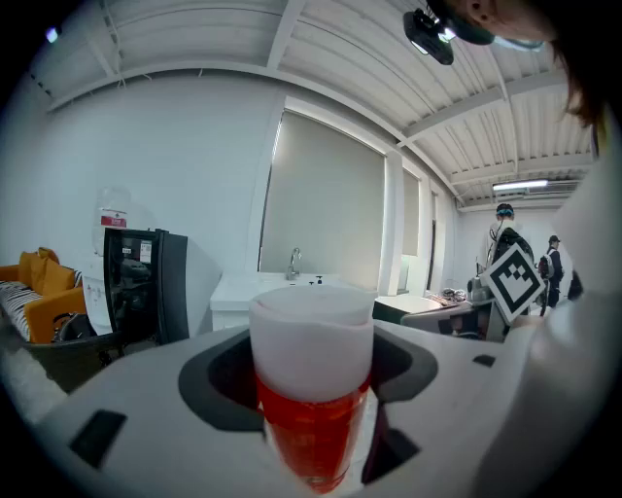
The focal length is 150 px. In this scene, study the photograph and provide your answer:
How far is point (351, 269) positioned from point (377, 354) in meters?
1.68

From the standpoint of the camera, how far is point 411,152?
77.38 inches

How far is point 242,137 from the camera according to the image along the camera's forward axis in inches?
38.68

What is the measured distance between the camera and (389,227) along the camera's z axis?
187.5 cm

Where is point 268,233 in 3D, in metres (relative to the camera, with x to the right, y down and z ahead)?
(-0.373, -0.134, 1.267)

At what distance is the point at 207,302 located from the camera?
0.93 m

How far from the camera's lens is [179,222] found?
2.746 feet

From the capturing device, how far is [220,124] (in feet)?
2.92

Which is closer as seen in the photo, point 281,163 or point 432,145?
point 281,163

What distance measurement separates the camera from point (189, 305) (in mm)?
871

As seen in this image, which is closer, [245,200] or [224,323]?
[224,323]

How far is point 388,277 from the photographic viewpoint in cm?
181.5

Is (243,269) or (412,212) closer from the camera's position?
(243,269)

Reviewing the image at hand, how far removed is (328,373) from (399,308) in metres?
1.14

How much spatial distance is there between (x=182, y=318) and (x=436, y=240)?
163.95 inches

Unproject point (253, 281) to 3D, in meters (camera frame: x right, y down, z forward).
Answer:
(-0.411, 0.232, 0.994)

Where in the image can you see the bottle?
[311, 409]

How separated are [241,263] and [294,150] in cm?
121.8
